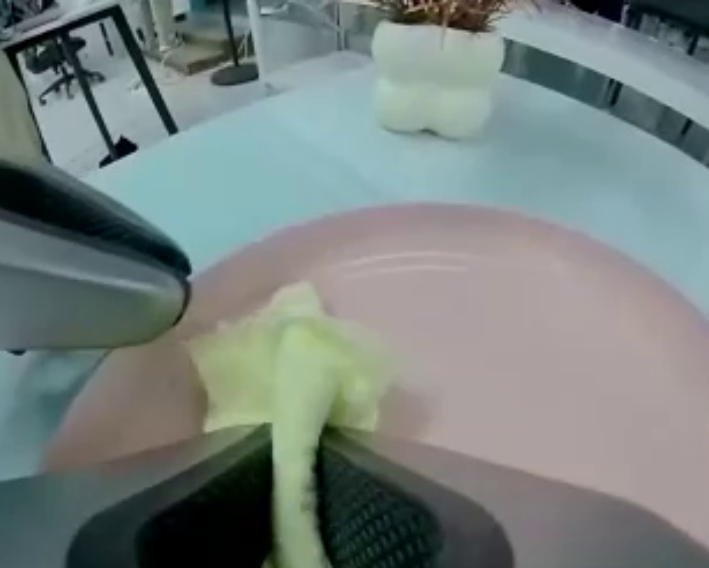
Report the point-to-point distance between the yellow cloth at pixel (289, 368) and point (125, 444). 61 millimetres
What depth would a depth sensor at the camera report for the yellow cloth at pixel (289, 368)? 106 millimetres
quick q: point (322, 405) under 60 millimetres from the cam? No
